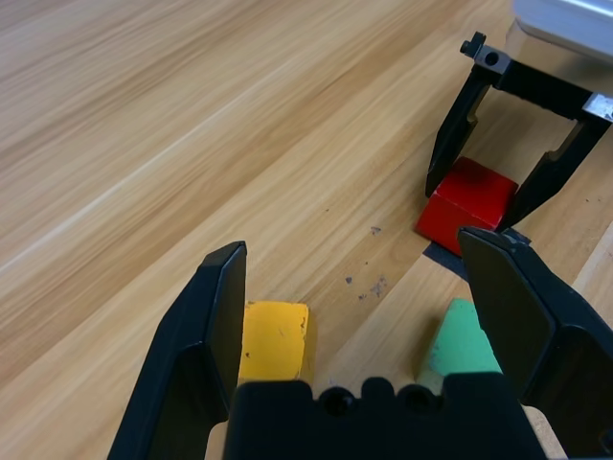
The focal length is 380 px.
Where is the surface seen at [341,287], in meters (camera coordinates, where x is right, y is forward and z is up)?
(0.022, 0.242, -0.036)

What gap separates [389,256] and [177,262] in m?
0.14

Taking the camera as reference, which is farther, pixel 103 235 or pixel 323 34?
pixel 323 34

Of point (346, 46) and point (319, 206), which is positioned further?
point (346, 46)

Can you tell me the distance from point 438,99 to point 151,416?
1.096 ft

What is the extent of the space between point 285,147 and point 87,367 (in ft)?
0.69

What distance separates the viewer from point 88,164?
32.2 centimetres

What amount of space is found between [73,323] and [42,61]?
32.6 centimetres

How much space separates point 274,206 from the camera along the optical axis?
0.928ft

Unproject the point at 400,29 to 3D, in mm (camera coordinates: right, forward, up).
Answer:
(96, 385, 208)

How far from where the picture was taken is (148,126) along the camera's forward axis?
0.34 m

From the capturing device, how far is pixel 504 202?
217 millimetres

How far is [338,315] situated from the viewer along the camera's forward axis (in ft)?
0.76

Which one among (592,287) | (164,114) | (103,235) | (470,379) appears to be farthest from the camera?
(164,114)

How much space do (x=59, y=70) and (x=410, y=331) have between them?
436mm

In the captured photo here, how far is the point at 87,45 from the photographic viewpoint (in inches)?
16.56

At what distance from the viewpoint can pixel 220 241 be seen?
269 millimetres

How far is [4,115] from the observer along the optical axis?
364mm

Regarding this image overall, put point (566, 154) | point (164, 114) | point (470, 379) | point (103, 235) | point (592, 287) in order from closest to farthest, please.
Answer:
point (470, 379), point (566, 154), point (592, 287), point (103, 235), point (164, 114)

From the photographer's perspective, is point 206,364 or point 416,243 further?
point 416,243

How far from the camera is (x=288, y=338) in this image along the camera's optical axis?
7.40 inches

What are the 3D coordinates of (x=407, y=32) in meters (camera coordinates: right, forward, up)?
(0.102, 0.381, 0.203)

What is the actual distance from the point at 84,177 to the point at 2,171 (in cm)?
7.9
